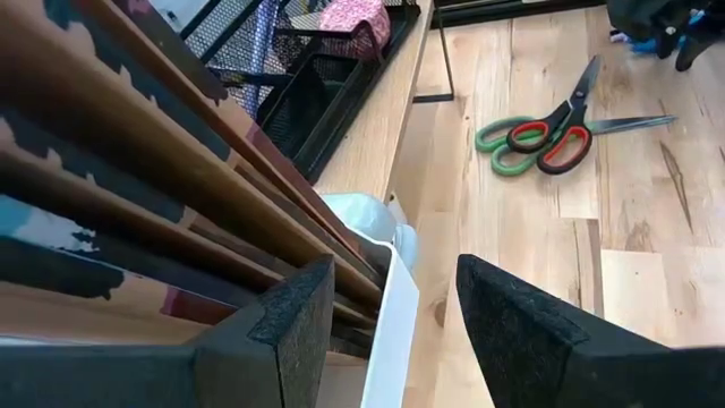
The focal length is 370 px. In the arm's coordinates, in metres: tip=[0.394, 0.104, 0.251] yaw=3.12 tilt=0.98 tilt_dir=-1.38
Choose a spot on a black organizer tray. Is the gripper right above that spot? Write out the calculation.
Black organizer tray: pixel (303, 91)
Where the gripper would land: (472, 391)
Error right in the picture ≈ -0.093 m
Error up in the picture ≈ 0.213 m
Picture right, in the arm's axes = (cos(yaw), sin(yaw)) = (cos(3.12), sin(3.12)) = (-1.000, 0.022)
Picture up, in the arm's axes = (-sin(yaw), cos(yaw)) = (-0.022, -1.000)
Move = error right × picture right + error up × picture up = -0.093 × (-1.000, 0.022) + 0.213 × (-0.022, -1.000) = (0.088, -0.215) m
Target = tip + move = (0.394, 0.104) + (0.088, -0.215) = (0.482, -0.111) m
Distance to move = √(0.088² + (-0.215)²) = 0.232 m
Lined up (within 0.02 m)? 0.232 ≥ 0.02, so no
